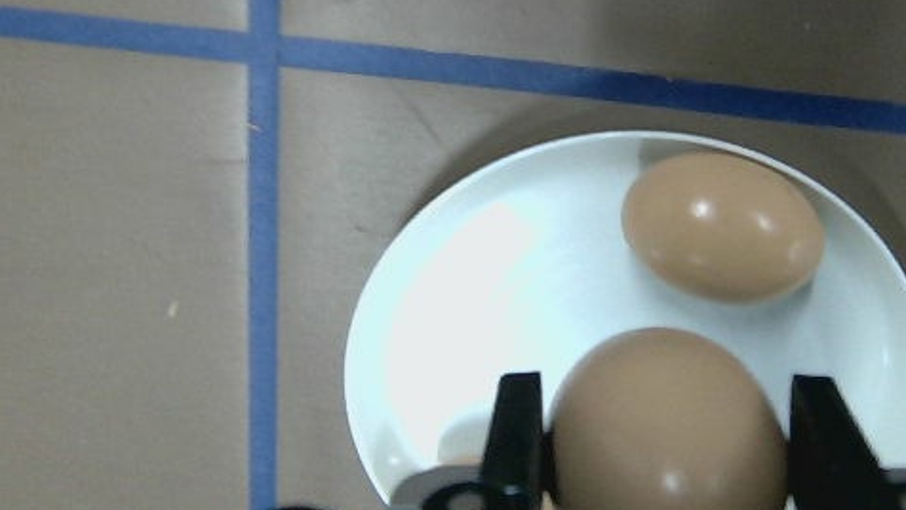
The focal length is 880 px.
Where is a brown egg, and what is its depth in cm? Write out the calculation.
Position in the image: (669, 455)
Edge pixels: (552, 462), (785, 462)
Size in pixels = 785 - 552 = 233 px
True size ≈ 3.7 cm
Depth = focal length * true size / size in pixels = 880 * 3.7 / 233 = 14.0 cm
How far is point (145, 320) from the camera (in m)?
0.295
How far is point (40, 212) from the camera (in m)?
0.284
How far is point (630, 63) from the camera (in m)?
0.260
